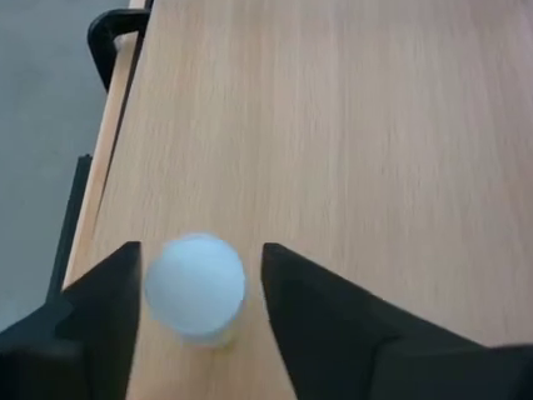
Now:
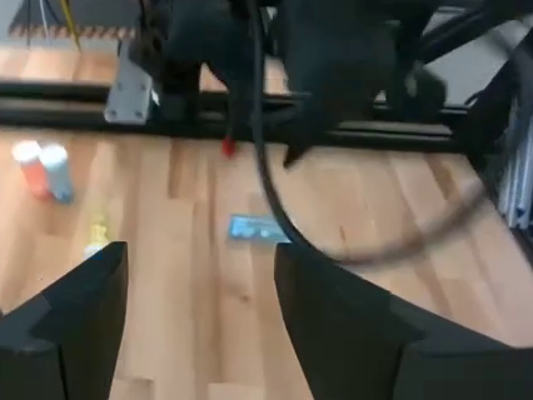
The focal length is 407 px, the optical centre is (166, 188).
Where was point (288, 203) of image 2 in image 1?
out of view
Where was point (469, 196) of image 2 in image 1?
out of view
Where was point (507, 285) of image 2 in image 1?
out of view
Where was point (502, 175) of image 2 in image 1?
out of view
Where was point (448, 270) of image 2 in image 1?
out of view
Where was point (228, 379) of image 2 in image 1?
out of view
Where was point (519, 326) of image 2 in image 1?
out of view
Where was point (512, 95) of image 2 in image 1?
out of view
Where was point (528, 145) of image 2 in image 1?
out of view
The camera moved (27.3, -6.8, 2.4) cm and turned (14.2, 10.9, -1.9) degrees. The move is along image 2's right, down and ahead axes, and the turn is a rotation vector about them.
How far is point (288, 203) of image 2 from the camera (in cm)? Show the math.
Match in image 1: out of view, so can't triangulate
Depth by eye ≈ 43.5 cm
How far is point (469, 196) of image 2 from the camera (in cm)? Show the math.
Match in image 1: out of view, so can't triangulate
Depth by eye ≈ 44.8 cm
